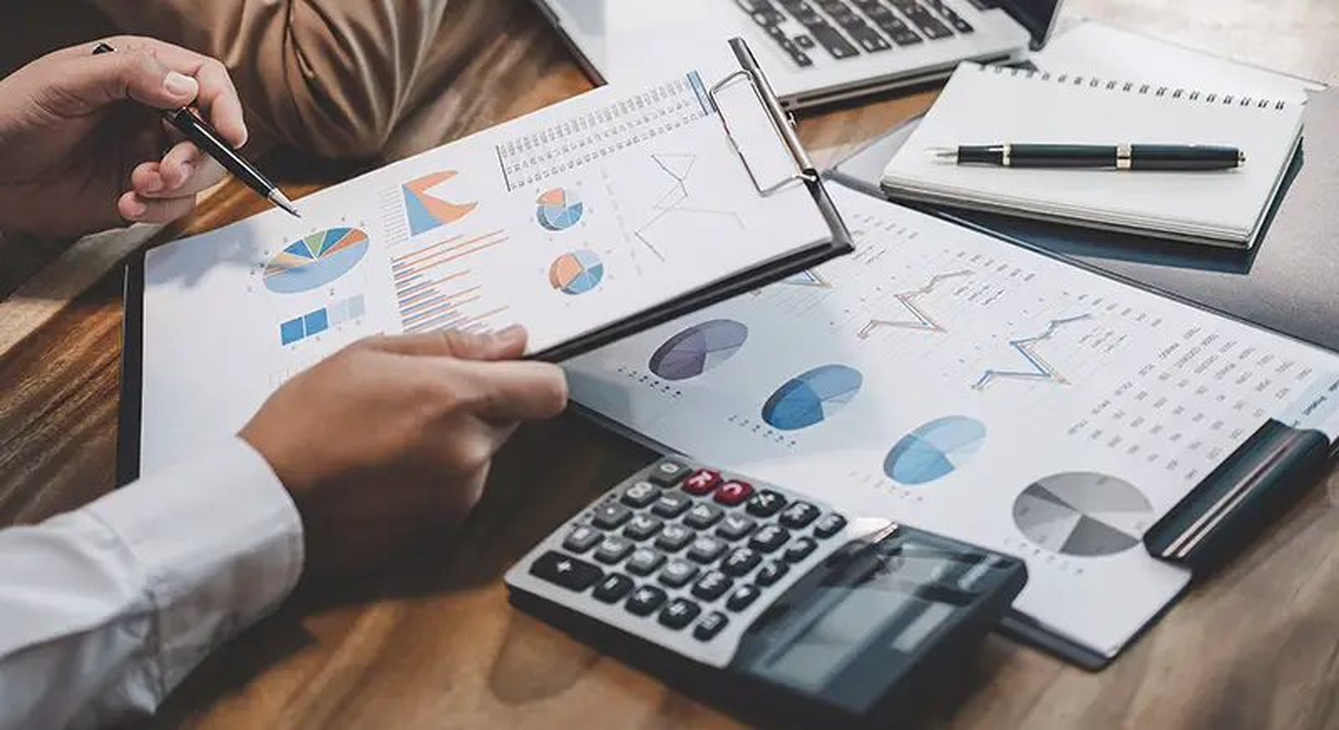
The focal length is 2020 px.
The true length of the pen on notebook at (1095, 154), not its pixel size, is 14.3 centimeters.
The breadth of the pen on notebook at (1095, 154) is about 1.1 centimeters.
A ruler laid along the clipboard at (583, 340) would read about 29.4 centimeters.
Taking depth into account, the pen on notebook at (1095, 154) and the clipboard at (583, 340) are 27.8 centimeters apart.
